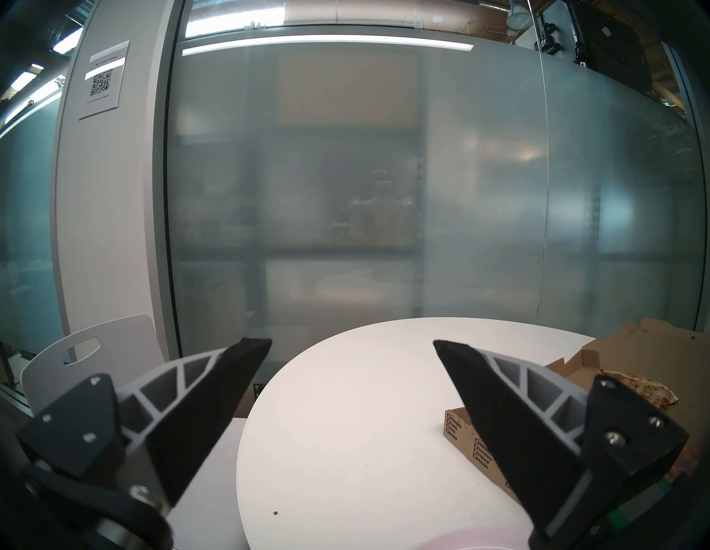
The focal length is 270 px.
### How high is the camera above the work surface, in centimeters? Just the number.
29.0

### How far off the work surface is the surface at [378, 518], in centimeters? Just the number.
0.0

